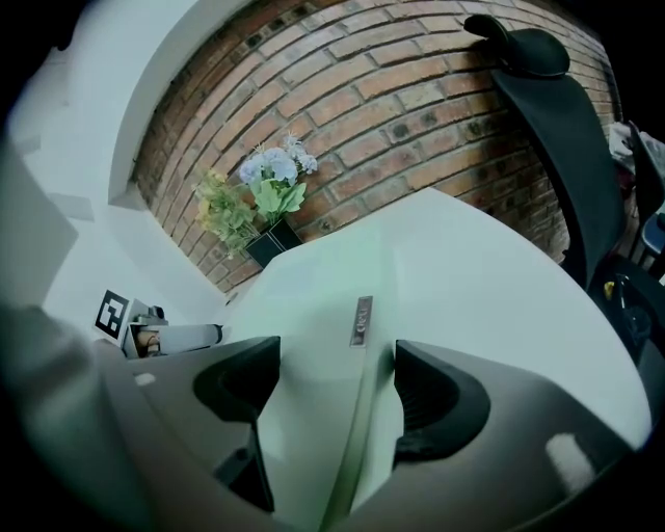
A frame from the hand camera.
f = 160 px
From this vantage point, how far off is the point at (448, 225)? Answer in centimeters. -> Somewhere near 20.0cm.
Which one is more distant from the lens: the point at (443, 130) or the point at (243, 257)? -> The point at (243, 257), I'd say.
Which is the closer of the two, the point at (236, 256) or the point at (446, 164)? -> The point at (446, 164) is the nearer one.
